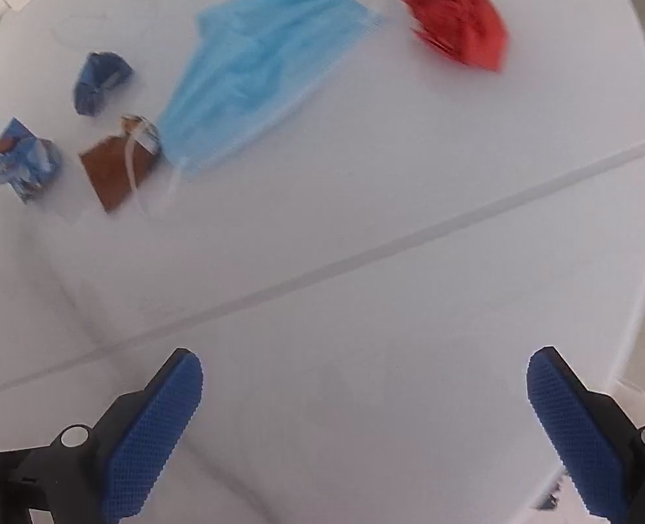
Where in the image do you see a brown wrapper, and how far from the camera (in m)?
(116, 173), 0.244 m

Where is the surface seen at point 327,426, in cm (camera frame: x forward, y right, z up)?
(18.0, 0.1, -7.8)

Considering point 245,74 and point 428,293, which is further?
point 245,74

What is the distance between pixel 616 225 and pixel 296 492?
0.209 meters

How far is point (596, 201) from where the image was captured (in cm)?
17.0

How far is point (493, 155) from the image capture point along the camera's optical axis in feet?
0.627

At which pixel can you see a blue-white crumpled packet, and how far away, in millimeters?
[22, 160], 265 millimeters

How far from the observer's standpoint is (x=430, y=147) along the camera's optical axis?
0.662 feet

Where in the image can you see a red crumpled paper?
[453, 17]

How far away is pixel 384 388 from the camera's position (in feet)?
0.584

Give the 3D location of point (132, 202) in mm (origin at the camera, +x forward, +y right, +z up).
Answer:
(248, -129, 38)

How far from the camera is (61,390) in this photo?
229mm

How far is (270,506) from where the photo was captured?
176 millimetres

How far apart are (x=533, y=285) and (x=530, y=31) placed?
0.551ft

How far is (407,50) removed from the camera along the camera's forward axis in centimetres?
22.2

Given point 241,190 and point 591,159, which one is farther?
point 241,190

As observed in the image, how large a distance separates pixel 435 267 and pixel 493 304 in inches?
1.28

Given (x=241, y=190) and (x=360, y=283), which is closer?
(x=360, y=283)

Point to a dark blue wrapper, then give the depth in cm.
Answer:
(101,82), 27.7 cm

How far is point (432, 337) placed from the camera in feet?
0.584

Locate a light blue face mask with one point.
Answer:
(260, 71)
